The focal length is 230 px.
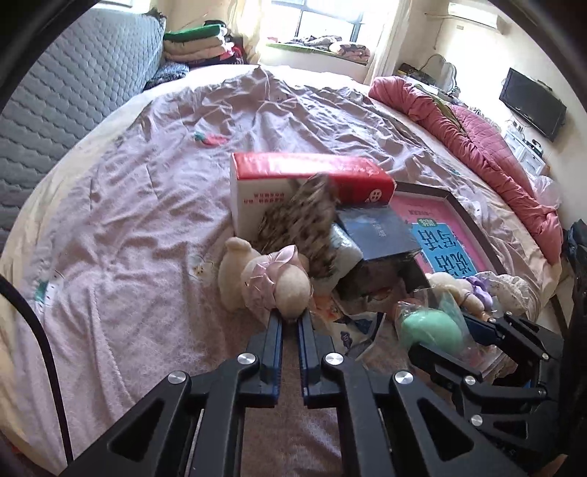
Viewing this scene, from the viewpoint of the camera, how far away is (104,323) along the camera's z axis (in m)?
0.147

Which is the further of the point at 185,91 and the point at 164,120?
the point at 185,91

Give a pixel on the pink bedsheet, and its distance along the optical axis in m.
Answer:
(128, 239), 0.210 m

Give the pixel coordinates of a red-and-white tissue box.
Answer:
[293, 165]

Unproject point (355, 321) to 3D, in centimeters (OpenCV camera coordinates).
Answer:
(5.8, 5.9, 19.4)

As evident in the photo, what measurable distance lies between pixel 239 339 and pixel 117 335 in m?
0.114

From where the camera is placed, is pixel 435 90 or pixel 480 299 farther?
pixel 435 90

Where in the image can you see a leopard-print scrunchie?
(301,228)

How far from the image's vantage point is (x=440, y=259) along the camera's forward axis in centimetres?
27.5

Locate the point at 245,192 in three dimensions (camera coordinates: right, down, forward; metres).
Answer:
(-0.041, -0.058, 0.194)

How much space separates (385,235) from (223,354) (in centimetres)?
17.9

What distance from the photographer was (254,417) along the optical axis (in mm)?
138

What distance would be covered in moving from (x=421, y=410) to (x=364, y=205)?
20.9 cm

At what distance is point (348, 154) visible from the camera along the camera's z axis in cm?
42.4

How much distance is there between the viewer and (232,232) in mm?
246

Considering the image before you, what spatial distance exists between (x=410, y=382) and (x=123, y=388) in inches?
7.76

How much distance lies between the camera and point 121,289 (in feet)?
0.566

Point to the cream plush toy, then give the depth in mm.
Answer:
(290, 290), 116 mm

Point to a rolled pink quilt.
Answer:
(477, 147)

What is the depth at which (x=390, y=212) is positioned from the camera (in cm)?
22.6

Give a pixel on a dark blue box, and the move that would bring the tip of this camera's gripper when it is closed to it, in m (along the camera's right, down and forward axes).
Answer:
(378, 231), offset (0.084, -0.059, 0.074)

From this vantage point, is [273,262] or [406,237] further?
[406,237]

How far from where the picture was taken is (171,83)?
2.397 feet
